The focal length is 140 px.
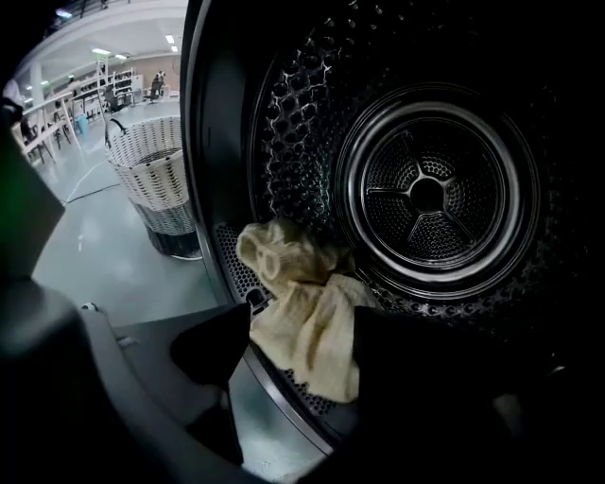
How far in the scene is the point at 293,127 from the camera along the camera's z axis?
0.861 feet

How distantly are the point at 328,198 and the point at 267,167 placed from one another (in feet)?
0.73

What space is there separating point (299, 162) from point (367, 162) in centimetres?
20.6

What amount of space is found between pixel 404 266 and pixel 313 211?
0.33 m

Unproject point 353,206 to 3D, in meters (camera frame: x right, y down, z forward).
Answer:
(0.175, -0.104, 0.444)

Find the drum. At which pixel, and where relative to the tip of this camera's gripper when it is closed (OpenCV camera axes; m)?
[424, 194], offset (0.336, -0.169, 0.188)

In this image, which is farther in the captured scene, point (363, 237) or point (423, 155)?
point (363, 237)

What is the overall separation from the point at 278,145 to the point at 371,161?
0.27 m

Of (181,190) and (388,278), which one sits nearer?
(181,190)

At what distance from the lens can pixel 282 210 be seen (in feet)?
1.17

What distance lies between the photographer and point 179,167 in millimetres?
224

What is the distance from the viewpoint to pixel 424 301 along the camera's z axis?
0.31 metres

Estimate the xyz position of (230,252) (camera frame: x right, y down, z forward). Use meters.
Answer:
(-0.104, 0.022, 0.202)

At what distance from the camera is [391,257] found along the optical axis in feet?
1.32

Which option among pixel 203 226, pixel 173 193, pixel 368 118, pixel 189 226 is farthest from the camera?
pixel 189 226

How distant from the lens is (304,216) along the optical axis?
40.6 cm

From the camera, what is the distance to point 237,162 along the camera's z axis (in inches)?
7.38

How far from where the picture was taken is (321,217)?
0.45 m

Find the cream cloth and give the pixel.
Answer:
(285, 260)
